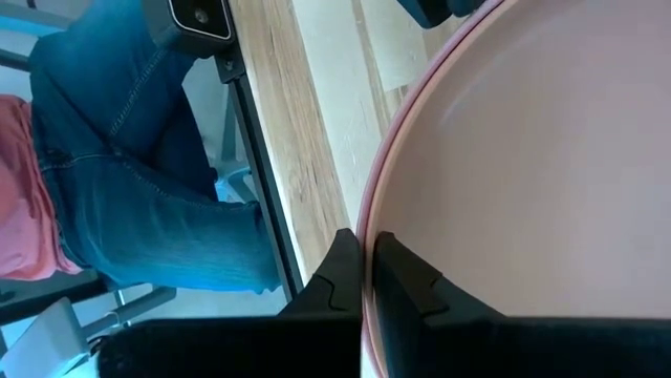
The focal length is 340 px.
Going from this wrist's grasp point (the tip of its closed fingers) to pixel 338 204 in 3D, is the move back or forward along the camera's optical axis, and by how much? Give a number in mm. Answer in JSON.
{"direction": "forward", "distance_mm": 114}

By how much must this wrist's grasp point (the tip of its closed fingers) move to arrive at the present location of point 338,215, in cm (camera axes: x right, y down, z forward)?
(-1.2, -0.2, 11.6)

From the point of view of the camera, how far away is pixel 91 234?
0.518 meters

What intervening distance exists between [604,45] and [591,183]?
4.3 centimetres

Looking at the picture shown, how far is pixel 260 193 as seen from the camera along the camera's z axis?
0.834ft

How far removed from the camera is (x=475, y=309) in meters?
0.062

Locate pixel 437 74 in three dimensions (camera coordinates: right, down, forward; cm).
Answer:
(2.6, -3.1, 9.0)

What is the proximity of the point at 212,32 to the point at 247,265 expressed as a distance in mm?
331

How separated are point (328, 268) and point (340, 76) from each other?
158 millimetres

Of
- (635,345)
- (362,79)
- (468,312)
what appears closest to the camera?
(635,345)

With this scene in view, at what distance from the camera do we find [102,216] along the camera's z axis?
50.9 cm

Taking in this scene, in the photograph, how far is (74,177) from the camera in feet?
1.740

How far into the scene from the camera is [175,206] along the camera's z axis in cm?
50.5

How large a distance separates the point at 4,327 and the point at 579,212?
3.129 ft

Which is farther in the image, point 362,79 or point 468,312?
point 362,79

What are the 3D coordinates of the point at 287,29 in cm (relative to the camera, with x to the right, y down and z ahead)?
(-3.5, -10.5, 22.1)

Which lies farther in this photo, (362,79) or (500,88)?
(362,79)

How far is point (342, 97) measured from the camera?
0.690ft

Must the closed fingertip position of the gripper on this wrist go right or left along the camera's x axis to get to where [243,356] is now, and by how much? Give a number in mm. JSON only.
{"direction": "left", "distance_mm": 21}

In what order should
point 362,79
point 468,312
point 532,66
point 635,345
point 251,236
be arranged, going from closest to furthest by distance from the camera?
point 635,345, point 468,312, point 532,66, point 362,79, point 251,236

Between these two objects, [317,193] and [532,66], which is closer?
[532,66]

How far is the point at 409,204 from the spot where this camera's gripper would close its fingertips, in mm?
18

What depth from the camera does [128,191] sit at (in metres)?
0.509

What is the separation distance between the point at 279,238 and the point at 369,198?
0.170 meters

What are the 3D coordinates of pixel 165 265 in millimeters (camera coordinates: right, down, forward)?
(-264, 111, 508)

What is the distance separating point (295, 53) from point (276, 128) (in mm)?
51

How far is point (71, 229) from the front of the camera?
0.555 metres
